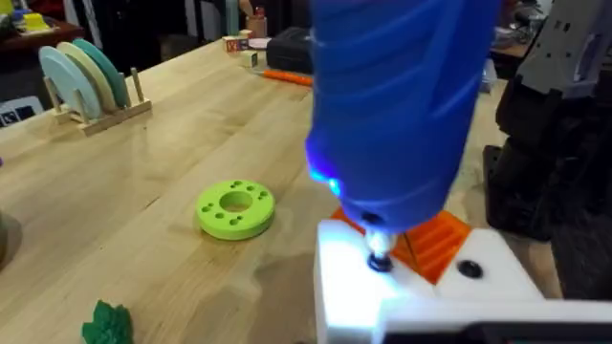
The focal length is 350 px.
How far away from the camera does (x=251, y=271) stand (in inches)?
13.60

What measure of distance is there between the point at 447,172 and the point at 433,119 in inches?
0.78

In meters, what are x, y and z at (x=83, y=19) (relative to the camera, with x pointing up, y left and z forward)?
(1.150, 1.621, 2.567)

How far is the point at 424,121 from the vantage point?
0.263 feet

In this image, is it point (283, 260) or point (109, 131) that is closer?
point (283, 260)

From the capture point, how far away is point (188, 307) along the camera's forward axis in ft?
1.018

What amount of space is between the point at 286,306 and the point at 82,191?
29.7 centimetres

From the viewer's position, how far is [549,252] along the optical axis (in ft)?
1.272

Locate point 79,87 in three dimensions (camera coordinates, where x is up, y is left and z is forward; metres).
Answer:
(0.126, 0.320, 0.498)

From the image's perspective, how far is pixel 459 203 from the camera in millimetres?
454

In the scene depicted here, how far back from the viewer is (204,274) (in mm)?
339

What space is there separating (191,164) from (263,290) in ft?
0.764

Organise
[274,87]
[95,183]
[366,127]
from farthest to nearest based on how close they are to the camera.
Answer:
1. [274,87]
2. [95,183]
3. [366,127]

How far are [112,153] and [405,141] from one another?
20.23 inches

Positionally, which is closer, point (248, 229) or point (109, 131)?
point (248, 229)

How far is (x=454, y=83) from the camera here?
7.8 cm

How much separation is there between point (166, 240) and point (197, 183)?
10.0cm

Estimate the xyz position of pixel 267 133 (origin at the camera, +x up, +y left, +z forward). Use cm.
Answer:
(6.9, 6.0, 57.3)

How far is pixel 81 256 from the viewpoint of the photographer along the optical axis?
13.72 inches

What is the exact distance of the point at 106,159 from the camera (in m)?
0.487

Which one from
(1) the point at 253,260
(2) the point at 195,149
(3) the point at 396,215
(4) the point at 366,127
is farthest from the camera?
(2) the point at 195,149

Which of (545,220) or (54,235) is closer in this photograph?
(54,235)

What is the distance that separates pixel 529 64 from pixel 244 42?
72.9 cm
